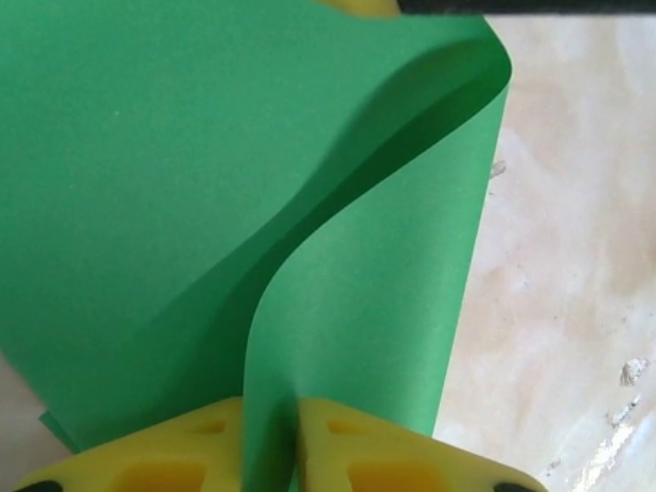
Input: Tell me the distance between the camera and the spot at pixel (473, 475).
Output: About 6.8 cm.
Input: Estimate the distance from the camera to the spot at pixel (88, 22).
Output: About 7.2 cm.
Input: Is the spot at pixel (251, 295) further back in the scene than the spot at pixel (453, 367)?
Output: Nope.
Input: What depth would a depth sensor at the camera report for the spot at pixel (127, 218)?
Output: About 7.9 cm.
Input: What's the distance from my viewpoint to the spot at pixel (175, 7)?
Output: About 7.8 cm.
